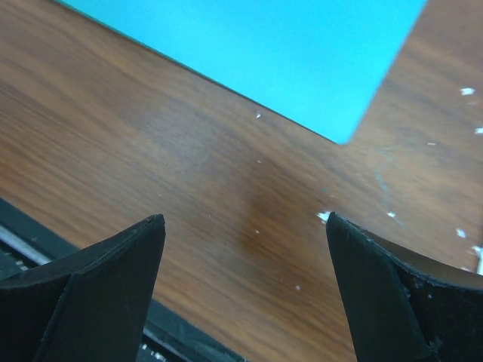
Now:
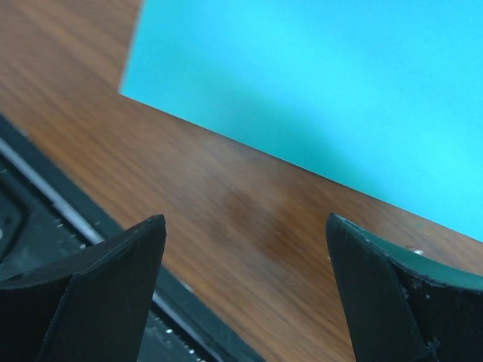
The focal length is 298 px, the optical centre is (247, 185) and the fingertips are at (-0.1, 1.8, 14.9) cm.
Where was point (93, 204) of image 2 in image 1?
[26, 217]
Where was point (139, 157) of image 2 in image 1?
[68, 164]
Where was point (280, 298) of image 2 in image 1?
[219, 277]
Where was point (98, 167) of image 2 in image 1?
[27, 179]
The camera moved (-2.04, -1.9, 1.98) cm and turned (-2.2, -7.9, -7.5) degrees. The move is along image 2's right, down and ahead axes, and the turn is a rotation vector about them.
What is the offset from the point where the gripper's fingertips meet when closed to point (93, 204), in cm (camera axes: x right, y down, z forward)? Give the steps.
Same point in image 1: (26, 217)
Lens distortion: small
Without the rotation = (26, 217) rotated by (2.2, 7.9, 7.5) degrees = (83, 179)
Parallax in y = 179 - 204 = -25 px
Pixels from centre = 179 - 185 = -6 px
Depth = (focal length * move down - pixels from centre * move ahead) / parallax = (298 * (-1.9) - (-6) * 1.98) / (-25) = (-566.2 - (-11.88)) / (-25) = -554.32 / (-25) = 22.2 cm
Right of the camera = (x - centre x) * depth / focal length = (93 - 247) * 22.2 / 298 = -11.5 cm
Down from the camera = (y - centre y) * depth / focal length = (204 - 185) * 22.2 / 298 = 1.4 cm
From the fingertips = (right, down, depth) - fingertips = (-11.5, 1.4, 22.2) - (-0.1, 1.8, 14.9) = (-11.4, -0.4, 7.3) cm
Would closing now pinch that exact spot? no
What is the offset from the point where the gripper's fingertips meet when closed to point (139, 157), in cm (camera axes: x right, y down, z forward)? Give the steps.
Same point in image 1: (68, 164)
Lens distortion: small
Without the rotation = (68, 164) rotated by (2.2, 7.9, 7.5) degrees = (124, 135)
Parallax in y = 135 - 157 = -22 px
Pixels from centre = 135 - 185 = -50 px
Depth = (focal length * move down - pixels from centre * move ahead) / parallax = (298 * (-1.9) - (-50) * 1.98) / (-22) = (-566.2 - (-99)) / (-22) = -467.2 / (-22) = 21.2 cm
Right of the camera = (x - centre x) * depth / focal length = (139 - 247) * 21.2 / 298 = -7.7 cm
Down from the camera = (y - centre y) * depth / focal length = (157 - 185) * 21.2 / 298 = -2.0 cm
From the fingertips = (right, down, depth) - fingertips = (-7.7, -2.0, 21.2) - (-0.1, 1.8, 14.9) = (-7.6, -3.8, 6.3) cm
Would closing now pinch that exact spot? no
